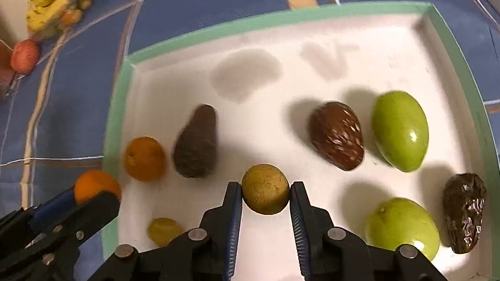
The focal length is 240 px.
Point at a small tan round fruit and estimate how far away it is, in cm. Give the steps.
Location: (265, 184)
Endpoints: (263, 164), (267, 214)
Size in pixels = √((267 − 263)² + (214 − 164)²) = 50 px
Real size ≈ 2.5 cm
Distance from the camera = focal length × real size / size in pixels = 240 × 2.5 / 50 = 12.0 cm
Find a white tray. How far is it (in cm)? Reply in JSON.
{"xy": [265, 70], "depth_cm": 19.1}
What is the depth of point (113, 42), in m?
0.257
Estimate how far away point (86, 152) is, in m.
0.212
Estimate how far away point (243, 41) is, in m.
0.197
